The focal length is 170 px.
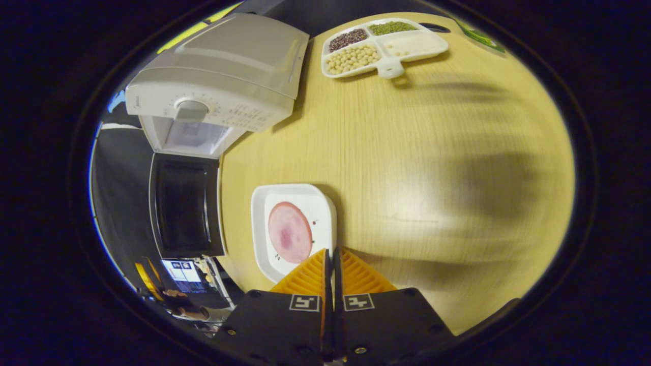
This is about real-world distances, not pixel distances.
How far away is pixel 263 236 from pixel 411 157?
0.224m

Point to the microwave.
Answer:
(218,76)

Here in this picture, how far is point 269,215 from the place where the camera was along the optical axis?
0.705 feet

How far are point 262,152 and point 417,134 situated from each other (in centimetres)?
23.3

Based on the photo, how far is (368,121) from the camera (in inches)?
5.09

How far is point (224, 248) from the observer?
0.430 meters

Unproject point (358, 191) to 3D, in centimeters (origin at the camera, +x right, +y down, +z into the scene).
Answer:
(2.6, 0.6, 13.5)

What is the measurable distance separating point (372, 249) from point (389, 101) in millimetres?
145

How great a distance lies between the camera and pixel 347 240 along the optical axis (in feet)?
0.460

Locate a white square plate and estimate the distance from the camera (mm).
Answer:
(315,201), 162 mm

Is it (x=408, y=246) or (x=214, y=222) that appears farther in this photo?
(x=214, y=222)

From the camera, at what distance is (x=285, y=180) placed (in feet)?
0.664

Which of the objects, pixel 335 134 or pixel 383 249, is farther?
pixel 335 134

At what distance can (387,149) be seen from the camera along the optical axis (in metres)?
0.119

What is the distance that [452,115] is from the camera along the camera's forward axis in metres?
0.081

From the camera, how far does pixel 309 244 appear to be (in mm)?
161

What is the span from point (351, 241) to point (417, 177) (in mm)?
84

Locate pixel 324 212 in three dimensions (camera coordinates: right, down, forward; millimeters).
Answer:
(-3, 29, 155)
